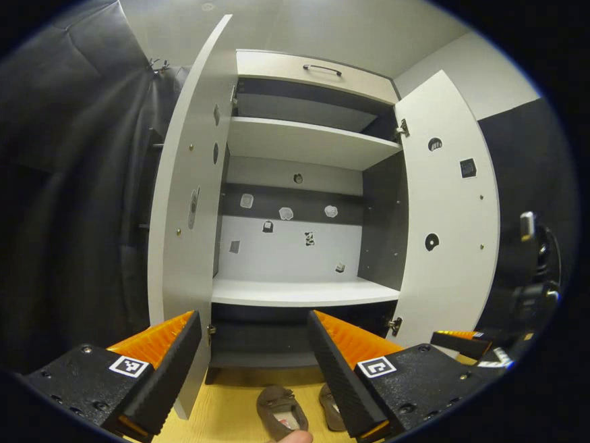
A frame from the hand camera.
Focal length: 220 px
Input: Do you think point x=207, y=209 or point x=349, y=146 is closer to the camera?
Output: point x=207, y=209
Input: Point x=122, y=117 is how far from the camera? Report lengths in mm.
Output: approx. 497 mm
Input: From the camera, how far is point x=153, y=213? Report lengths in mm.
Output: approx. 144 mm
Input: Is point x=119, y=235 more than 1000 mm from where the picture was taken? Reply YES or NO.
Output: NO
